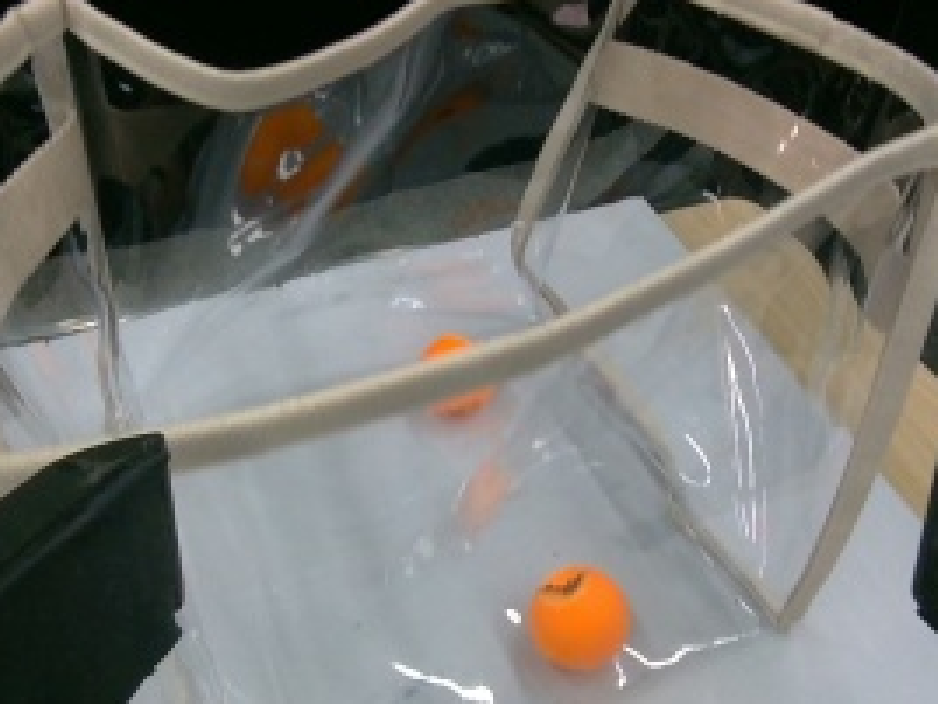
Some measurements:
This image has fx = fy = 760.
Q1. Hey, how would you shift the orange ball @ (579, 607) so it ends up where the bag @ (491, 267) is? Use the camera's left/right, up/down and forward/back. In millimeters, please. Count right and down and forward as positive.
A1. [-31, -163, +161]

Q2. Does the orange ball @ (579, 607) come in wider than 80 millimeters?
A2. No.

